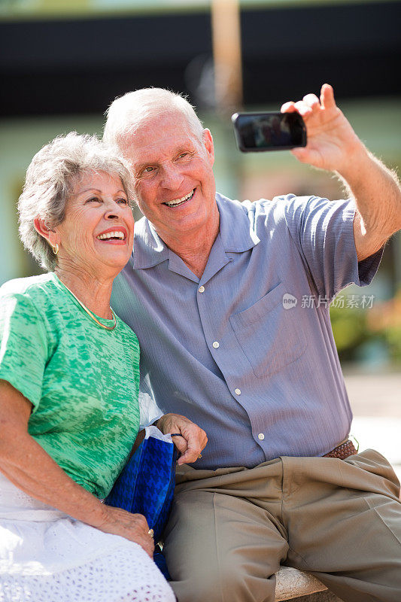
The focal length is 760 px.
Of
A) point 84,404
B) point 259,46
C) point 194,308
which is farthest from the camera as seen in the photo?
point 259,46

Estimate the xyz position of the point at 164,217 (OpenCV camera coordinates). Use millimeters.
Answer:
(-142, -329, 2988)

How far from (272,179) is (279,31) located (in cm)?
251

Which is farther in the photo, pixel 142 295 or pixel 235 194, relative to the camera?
pixel 235 194

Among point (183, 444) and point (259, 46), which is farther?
point (259, 46)

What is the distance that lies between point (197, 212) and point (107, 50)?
9.73 metres

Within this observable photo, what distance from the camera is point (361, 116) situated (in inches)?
523

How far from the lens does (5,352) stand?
216cm

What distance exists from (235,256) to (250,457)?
30.3 inches

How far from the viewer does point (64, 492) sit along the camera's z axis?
2205 millimetres

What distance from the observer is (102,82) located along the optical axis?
11.9 metres

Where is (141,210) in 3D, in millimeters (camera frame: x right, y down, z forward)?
(-237, -366, 3074)

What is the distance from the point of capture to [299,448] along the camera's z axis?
276 centimetres

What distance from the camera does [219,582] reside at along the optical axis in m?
2.33

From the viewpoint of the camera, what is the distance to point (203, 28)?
12211 millimetres

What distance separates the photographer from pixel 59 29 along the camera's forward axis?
1198cm

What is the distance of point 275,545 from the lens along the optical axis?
2559 millimetres

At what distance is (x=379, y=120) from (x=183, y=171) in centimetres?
1118

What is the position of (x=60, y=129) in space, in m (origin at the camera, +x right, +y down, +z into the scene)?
(-2.42, -2.97, 13.16)

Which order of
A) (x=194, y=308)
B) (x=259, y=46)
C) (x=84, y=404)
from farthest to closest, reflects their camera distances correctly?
1. (x=259, y=46)
2. (x=194, y=308)
3. (x=84, y=404)

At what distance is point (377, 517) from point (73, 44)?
10.8m

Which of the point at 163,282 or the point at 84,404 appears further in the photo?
the point at 163,282

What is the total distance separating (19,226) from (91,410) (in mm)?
765
